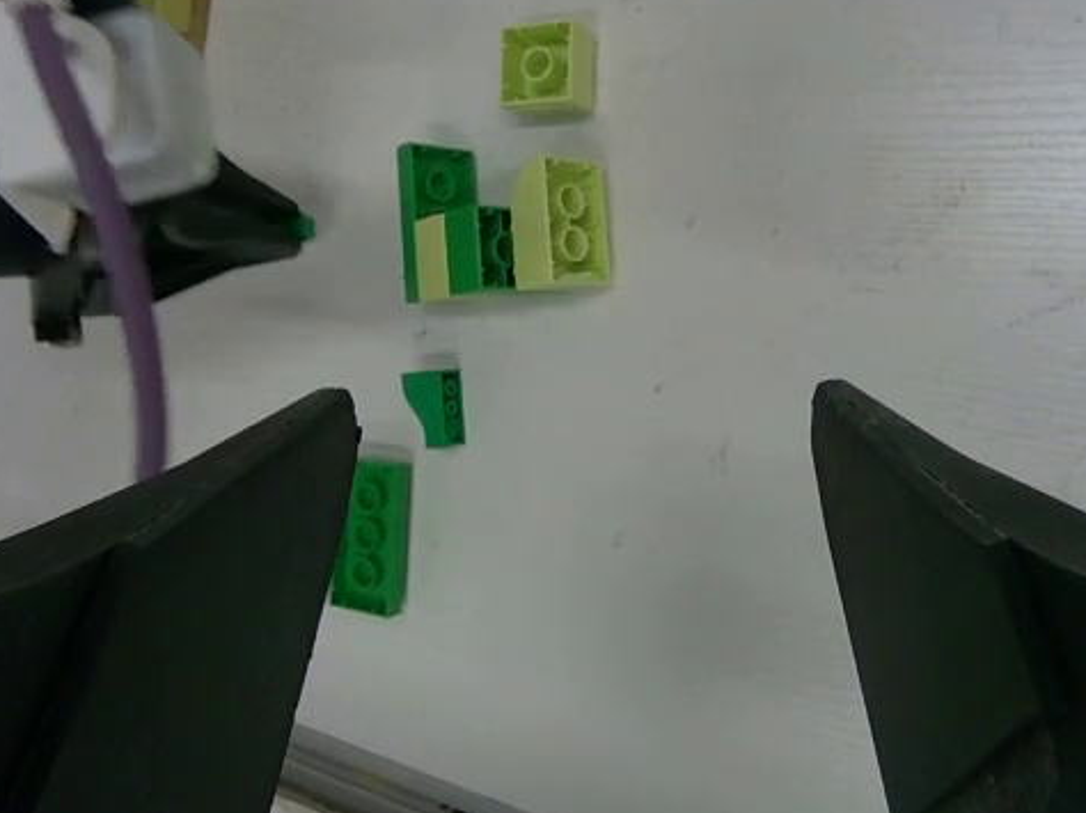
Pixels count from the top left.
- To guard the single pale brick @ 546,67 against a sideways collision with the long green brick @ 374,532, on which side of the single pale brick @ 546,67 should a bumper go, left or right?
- Left.
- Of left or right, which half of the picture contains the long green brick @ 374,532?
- Left.
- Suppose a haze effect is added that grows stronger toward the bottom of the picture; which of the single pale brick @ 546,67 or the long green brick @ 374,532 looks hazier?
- The long green brick.
